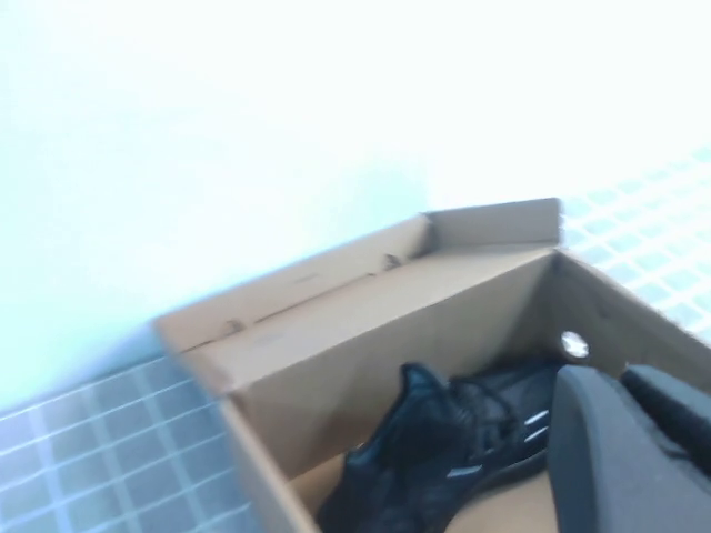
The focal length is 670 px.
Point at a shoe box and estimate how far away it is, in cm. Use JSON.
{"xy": [300, 349], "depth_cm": 50.0}
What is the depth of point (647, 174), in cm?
88.3
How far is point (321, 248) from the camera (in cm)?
69.4
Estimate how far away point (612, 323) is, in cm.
54.1
